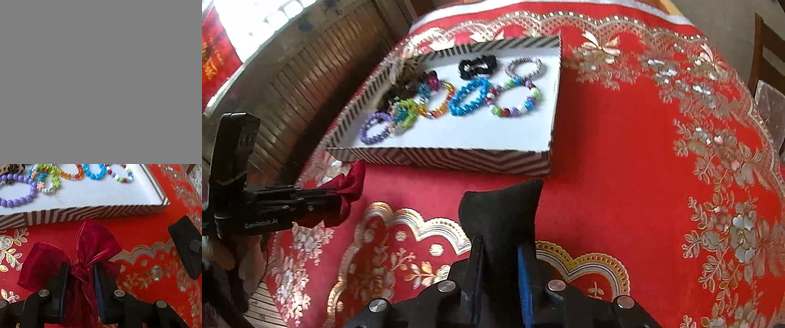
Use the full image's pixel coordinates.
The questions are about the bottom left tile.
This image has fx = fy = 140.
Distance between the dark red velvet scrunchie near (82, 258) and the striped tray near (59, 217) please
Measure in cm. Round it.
7 cm
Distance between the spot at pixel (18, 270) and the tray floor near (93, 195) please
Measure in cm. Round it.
16 cm
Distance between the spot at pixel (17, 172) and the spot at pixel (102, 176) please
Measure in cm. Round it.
15 cm
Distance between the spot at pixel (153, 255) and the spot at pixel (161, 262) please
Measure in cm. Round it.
2 cm
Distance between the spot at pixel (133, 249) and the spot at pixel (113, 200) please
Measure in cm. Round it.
9 cm
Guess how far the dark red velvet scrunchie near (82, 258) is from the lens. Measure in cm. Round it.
12 cm
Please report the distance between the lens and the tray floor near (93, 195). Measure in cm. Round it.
22 cm
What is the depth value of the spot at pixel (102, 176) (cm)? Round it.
24 cm
